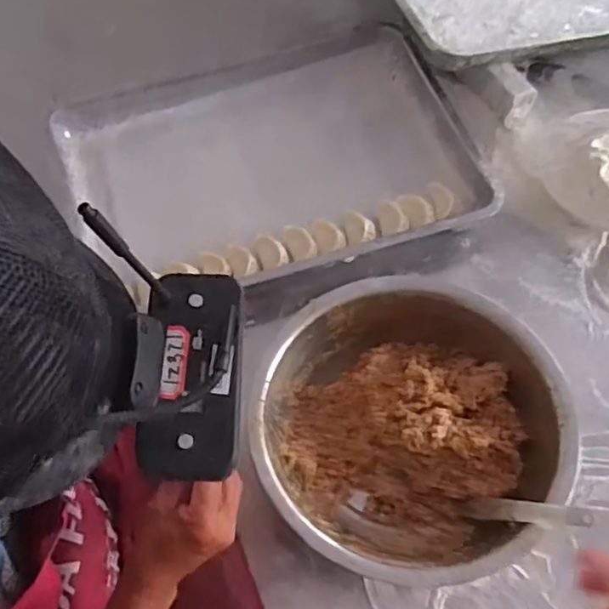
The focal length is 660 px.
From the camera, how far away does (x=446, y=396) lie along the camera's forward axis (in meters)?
0.63

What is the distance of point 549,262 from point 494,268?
63 mm

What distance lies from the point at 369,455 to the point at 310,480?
0.06 m

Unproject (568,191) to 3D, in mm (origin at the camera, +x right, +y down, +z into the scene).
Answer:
(293, -124, 764)

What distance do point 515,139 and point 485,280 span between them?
0.20 metres

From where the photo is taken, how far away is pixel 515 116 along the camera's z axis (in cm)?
85.2

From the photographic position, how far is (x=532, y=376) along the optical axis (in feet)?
2.06

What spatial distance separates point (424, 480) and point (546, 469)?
0.11 m

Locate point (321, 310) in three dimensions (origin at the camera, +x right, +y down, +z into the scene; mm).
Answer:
(16, 7, 661)

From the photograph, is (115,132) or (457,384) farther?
(115,132)

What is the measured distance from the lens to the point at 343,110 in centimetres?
87.7

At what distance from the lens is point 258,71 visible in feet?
2.91

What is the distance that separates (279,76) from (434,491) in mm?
567

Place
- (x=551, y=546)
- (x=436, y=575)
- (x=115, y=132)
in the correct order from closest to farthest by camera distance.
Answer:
(x=436, y=575), (x=551, y=546), (x=115, y=132)

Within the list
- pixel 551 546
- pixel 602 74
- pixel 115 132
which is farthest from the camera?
pixel 602 74

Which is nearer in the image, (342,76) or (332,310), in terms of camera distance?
(332,310)

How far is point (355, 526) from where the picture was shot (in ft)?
2.00

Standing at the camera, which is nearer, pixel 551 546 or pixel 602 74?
pixel 551 546

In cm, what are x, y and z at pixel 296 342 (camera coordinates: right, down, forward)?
(-0.8, 3.8, 64.4)

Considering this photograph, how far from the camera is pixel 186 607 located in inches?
26.65

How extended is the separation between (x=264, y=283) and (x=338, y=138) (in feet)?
0.79

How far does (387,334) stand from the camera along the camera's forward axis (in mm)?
716

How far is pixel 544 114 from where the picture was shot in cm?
89.0
